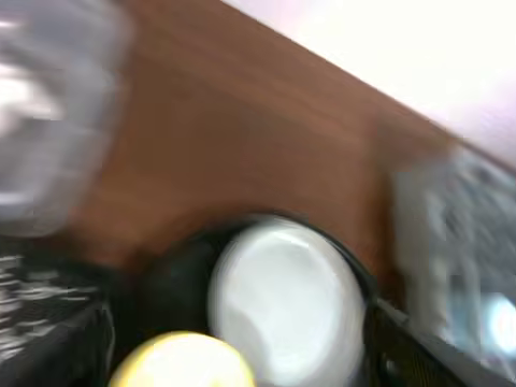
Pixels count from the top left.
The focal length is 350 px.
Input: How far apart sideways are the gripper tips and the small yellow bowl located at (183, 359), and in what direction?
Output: 4.6 cm left, roughly.
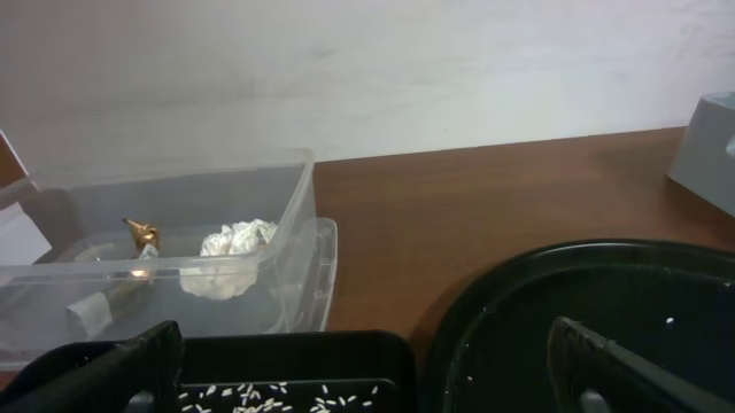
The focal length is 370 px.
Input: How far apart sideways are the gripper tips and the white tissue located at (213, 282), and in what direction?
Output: 10.4 cm left, roughly.
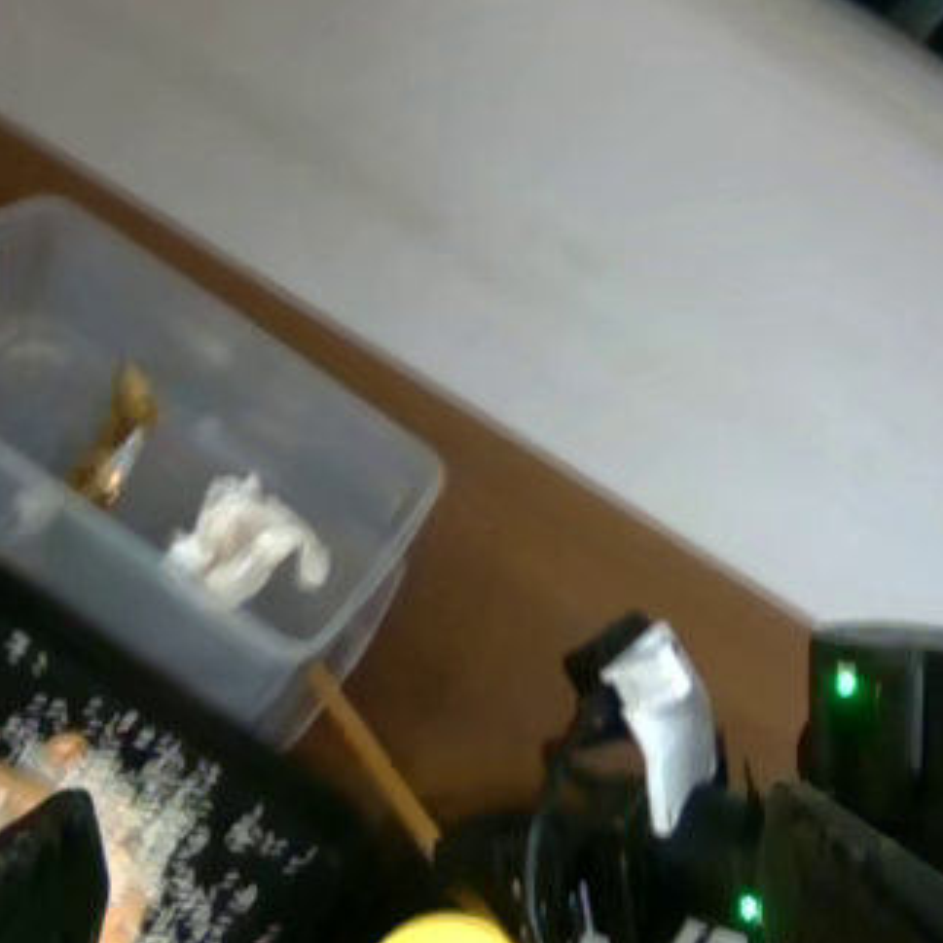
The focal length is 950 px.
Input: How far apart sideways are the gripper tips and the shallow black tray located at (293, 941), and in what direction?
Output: 7.4 cm left, roughly.
